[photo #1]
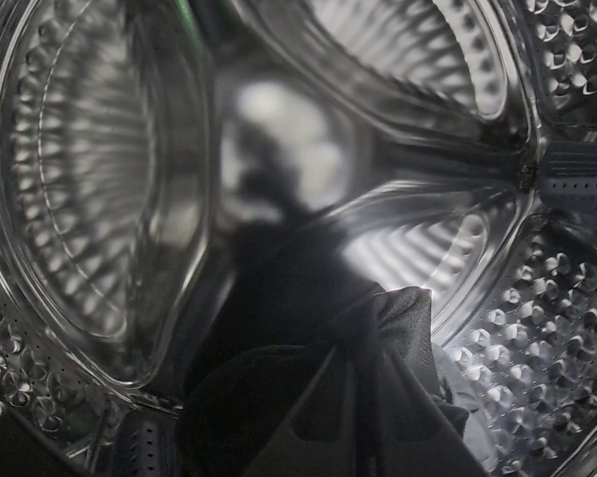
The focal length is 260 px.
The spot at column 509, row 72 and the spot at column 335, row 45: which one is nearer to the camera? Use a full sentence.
Between the spot at column 509, row 72 and the spot at column 335, row 45, the one closer to the camera is the spot at column 335, row 45.
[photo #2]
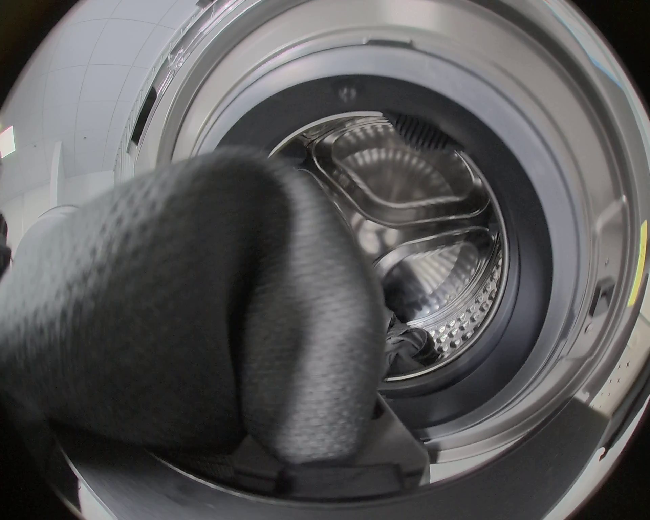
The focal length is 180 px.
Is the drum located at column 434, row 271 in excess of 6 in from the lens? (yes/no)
yes
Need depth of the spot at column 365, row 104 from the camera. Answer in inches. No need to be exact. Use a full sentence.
Along the camera's viewing axis, the spot at column 365, row 104 is 3 in out.
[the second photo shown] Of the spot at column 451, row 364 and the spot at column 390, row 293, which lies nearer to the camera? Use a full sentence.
Weighing the spot at column 451, row 364 against the spot at column 390, row 293 for camera distance, the nearer is the spot at column 451, row 364.
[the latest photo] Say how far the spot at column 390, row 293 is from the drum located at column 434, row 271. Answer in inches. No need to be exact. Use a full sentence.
The vector from the spot at column 390, row 293 to the drum located at column 434, row 271 has a length of 4 in.
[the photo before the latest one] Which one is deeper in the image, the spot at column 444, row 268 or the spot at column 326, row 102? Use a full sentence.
For the spot at column 326, row 102 versus the spot at column 444, row 268, the deeper object is the spot at column 444, row 268.
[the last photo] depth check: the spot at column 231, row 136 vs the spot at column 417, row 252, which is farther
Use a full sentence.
Out of the spot at column 231, row 136 and the spot at column 417, row 252, the one further from the camera is the spot at column 417, row 252.
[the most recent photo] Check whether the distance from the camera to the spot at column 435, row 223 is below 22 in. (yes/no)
yes
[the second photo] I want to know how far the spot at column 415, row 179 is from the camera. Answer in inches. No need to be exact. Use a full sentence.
The depth of the spot at column 415, row 179 is 12 in.
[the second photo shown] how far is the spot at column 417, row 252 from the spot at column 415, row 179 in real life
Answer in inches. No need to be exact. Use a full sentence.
The straight-line distance between the spot at column 415, row 179 and the spot at column 417, row 252 is 6 in.
